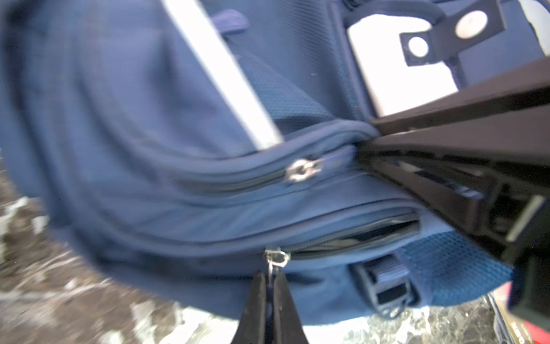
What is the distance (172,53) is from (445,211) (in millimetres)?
140

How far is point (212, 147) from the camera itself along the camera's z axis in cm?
8.2

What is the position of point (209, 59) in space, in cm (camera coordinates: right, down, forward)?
(-2.6, -4.6, 8.5)

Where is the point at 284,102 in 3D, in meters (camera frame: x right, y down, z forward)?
(0.008, -0.031, 0.093)

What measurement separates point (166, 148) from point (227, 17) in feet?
0.244

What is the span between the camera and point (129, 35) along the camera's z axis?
3.41 inches

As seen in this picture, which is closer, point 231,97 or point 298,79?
point 231,97

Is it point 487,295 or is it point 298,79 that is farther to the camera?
point 487,295

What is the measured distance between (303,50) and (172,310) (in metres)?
0.191

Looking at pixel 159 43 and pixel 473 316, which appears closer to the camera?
pixel 159 43

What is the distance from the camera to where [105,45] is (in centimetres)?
8.4

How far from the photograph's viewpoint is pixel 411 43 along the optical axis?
123 mm

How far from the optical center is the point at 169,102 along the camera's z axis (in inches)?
3.35

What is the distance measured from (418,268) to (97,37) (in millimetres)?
196

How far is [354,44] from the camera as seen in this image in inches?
4.53

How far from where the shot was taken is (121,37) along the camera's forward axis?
86 millimetres

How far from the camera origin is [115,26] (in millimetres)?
87
